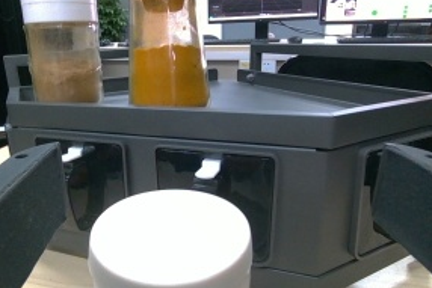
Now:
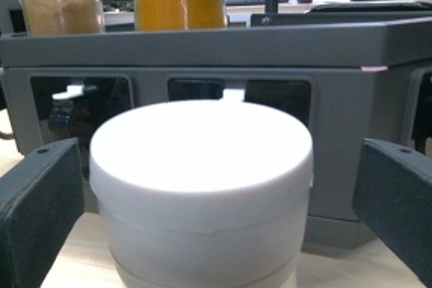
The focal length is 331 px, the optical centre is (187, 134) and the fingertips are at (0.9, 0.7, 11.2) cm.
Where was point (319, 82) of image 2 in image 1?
[281, 158]
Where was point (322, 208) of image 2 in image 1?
[288, 264]
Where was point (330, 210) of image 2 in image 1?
[295, 265]
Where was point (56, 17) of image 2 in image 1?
[61, 85]
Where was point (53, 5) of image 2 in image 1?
[59, 75]
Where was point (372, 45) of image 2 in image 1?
[323, 132]
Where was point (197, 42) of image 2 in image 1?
[181, 119]
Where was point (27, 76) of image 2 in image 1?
[33, 136]
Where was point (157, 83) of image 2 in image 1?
[147, 151]
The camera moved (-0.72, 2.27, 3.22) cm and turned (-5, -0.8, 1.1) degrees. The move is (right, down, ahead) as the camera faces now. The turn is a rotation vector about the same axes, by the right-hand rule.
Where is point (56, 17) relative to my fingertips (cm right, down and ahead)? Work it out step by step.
Match in image 1: (61, 85)
Lens distortion: small
Without the rotation = (61, 85) rotated by (5, 0.8, -1.1) degrees = (63, 58)
Shift in y = 58 - 17 = 41 px
Pixels from centre = 58 - 134 = -76 px
Depth = (focal length * move down - pixels from centre * move ahead) / shift = (331 * 2.27 - (-76) * 3.22) / 41 = (751.37 - (-244.72)) / 41 = 996.09 / 41 = 24.3 cm
Right of the camera = (x - centre x) * depth / focal length = (56 - 187) * 24.3 / 331 = -9.6 cm
Down from the camera = (y - centre y) * depth / focal length = (17 - 134) * 24.3 / 331 = -8.6 cm
From the fingertips = (right, down, depth) - fingertips = (-9.6, -8.6, 24.3) - (0.9, 0.7, 11.2) = (-10.5, -9.3, 13.1) cm
Between the fingers? no
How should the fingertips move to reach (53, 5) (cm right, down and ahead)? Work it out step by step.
Match in image 1: (59, 75)
Lens distortion: small
Without the rotation = (59, 75) rotated by (5, 0.8, -1.1) degrees = (60, 48)
Shift in y = 48 - 5 = 43 px
Pixels from centre = 48 - 134 = -86 px
Depth = (focal length * move down - pixels from centre * move ahead) / shift = (331 * 2.27 - (-86) * 3.22) / 43 = (751.37 - (-276.92)) / 43 = 1028.29 / 43 = 23.9 cm
Right of the camera ~ -9.8 cm
Down from the camera ~ -9.5 cm
From the fingertips = (right, down, depth) - fingertips = (-9.8, -9.5, 23.9) - (0.9, 0.7, 11.2) = (-10.7, -10.2, 12.7) cm
Between the fingers? no
